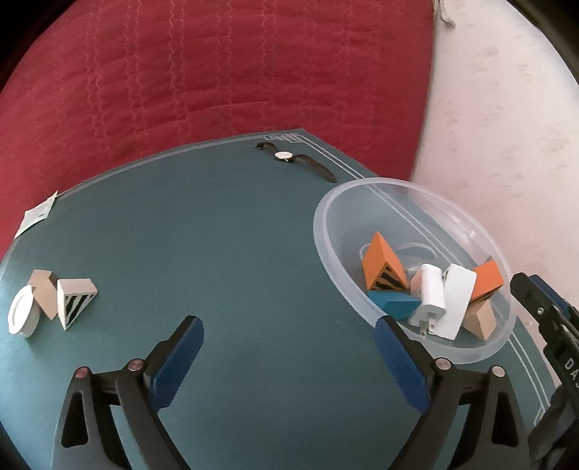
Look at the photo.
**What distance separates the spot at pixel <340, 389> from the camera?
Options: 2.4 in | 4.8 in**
4.8 in

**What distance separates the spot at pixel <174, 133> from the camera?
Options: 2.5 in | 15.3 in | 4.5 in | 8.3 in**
15.3 in

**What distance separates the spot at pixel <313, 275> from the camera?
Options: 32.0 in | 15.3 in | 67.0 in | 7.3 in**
7.3 in

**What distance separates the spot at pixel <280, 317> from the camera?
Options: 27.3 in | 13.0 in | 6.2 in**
6.2 in

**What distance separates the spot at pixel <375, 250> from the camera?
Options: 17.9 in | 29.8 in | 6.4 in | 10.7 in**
6.4 in

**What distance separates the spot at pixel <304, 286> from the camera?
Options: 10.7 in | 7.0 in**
7.0 in

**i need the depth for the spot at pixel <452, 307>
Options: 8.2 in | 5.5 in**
5.5 in

